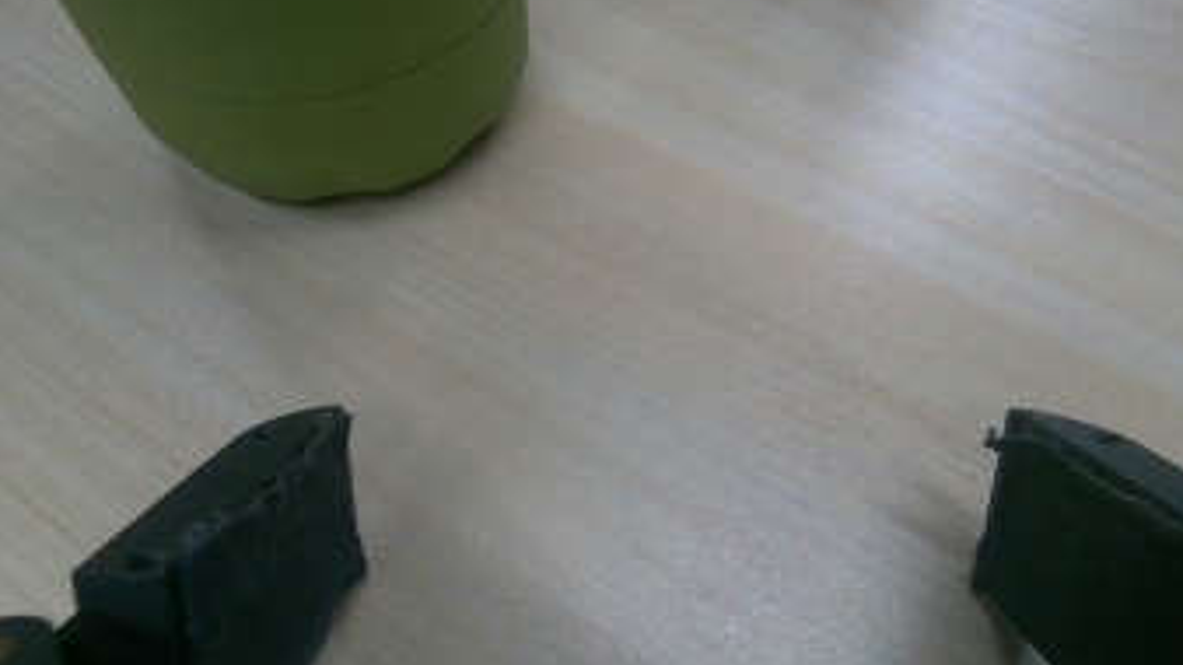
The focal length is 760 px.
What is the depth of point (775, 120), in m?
0.14
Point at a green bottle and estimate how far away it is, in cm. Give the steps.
Location: (316, 82)
Endpoints: (120, 87), (512, 87)
Size in pixels = 512 - 120 = 392 px
Actual size: about 5.9 cm
Distance from the camera = focal length * actual size / size in pixels = 760 * 5.9 / 392 = 11.4 cm
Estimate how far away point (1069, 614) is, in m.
0.07
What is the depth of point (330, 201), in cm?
13.2
